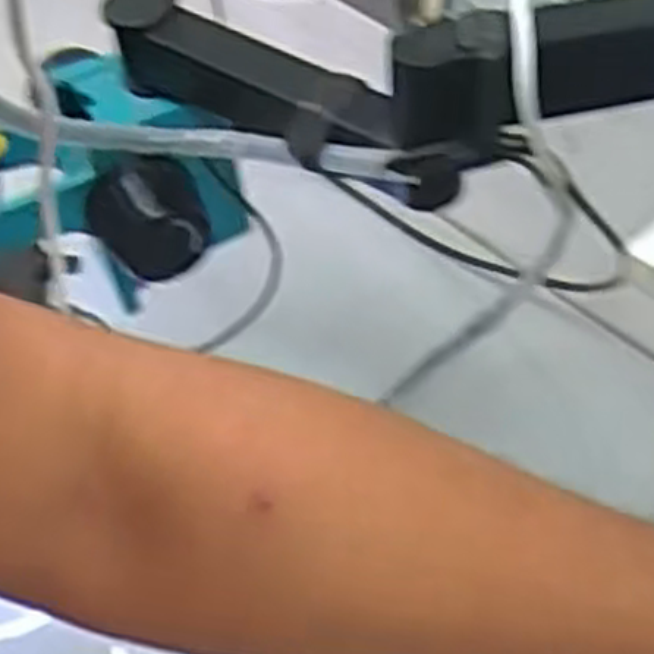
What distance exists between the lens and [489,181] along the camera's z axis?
73.1 centimetres

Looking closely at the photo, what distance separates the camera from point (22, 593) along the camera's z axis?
0.346 m

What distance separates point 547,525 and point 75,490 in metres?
0.140

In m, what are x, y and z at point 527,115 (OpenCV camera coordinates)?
(0.079, -0.084, 0.447)

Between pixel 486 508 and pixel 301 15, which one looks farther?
pixel 301 15

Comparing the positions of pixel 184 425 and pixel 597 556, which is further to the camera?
pixel 597 556

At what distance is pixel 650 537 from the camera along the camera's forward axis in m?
0.374

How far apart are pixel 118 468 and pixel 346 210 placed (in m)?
0.467

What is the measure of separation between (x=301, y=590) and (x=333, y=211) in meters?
0.463

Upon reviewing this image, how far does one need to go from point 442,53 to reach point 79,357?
182 mm

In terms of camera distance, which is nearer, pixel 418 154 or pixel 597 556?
pixel 597 556

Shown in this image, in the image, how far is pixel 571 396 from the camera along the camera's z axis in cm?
73.4

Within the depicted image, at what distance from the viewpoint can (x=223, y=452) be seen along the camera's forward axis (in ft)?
1.064

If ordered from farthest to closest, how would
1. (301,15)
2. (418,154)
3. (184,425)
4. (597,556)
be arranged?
(301,15)
(418,154)
(597,556)
(184,425)

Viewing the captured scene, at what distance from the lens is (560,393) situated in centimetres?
73.5

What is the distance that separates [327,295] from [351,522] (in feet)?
1.594

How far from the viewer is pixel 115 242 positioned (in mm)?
556

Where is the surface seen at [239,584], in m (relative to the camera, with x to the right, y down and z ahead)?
(-0.024, 0.072, 0.337)

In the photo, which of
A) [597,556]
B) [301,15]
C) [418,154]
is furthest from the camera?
[301,15]

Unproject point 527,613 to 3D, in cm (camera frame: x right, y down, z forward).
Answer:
(6.1, 8.6, 35.1)

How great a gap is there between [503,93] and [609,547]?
0.589 ft

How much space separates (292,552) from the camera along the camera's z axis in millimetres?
335

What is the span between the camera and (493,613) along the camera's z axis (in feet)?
1.151
